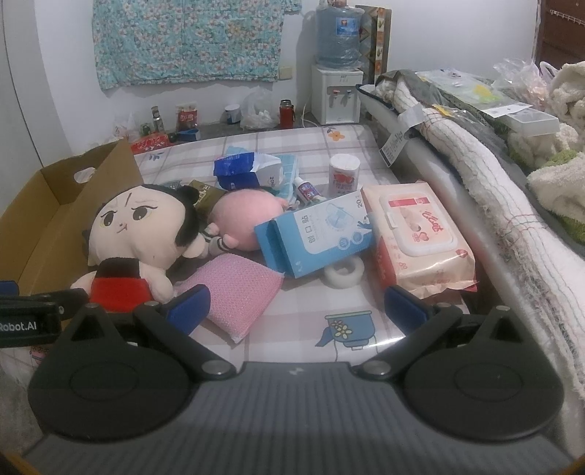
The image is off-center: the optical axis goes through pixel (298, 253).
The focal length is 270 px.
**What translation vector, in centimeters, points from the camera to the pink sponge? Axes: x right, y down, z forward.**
[-7.9, 8.4, 33.2]

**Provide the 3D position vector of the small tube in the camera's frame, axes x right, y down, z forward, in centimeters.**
[1.9, -5.5, 44.1]

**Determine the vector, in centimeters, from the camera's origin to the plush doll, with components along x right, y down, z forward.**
[-20.2, 1.0, 30.1]

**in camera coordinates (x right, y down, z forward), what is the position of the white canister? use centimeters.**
[7.6, -8.3, 43.8]

